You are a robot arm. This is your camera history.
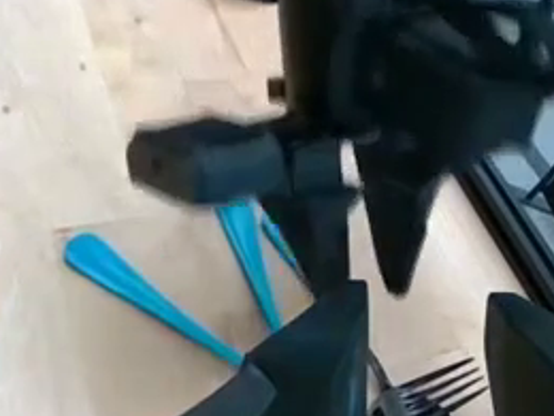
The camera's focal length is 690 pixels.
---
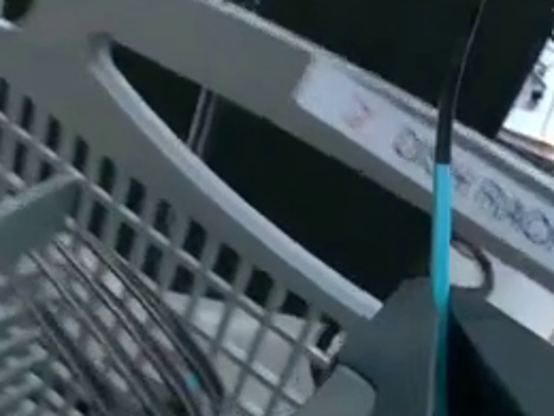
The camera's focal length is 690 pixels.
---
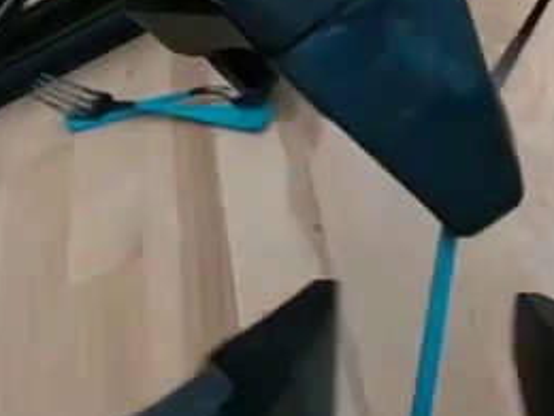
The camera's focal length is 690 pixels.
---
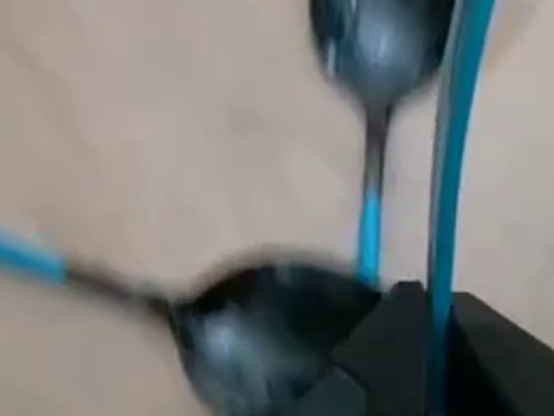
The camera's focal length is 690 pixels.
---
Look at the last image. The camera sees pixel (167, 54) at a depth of 20 cm.
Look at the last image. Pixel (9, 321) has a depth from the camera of 18 cm.
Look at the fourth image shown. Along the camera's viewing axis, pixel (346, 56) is 18 cm out.
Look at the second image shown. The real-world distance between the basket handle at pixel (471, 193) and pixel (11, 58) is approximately 14 cm.
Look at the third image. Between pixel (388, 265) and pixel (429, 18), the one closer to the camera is pixel (429, 18).
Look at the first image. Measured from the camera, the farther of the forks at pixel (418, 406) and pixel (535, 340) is the forks at pixel (418, 406).
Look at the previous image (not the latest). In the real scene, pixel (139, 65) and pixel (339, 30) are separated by 38 cm, point to point.
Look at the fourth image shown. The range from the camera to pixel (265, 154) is 19 cm.
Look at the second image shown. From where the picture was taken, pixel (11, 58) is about 21 cm away.
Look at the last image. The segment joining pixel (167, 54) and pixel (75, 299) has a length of 7 cm.
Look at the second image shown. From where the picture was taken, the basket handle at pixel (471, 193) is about 14 cm away.
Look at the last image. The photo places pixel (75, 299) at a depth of 18 cm.
